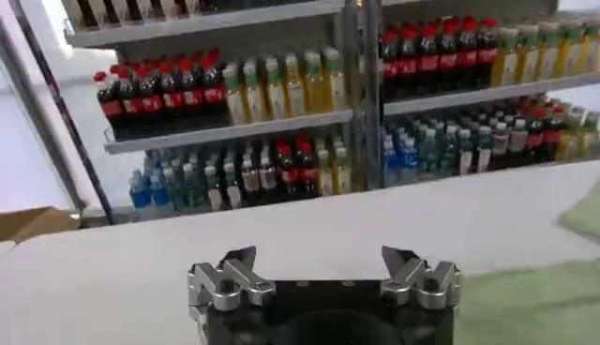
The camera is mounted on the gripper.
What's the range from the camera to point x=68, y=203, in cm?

183.2 cm

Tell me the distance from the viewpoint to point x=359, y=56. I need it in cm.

97.2 cm

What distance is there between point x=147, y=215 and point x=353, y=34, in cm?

99.5 cm

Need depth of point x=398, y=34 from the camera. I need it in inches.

42.9 in

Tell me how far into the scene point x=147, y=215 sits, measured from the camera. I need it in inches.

47.1 in

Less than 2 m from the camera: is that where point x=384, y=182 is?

yes

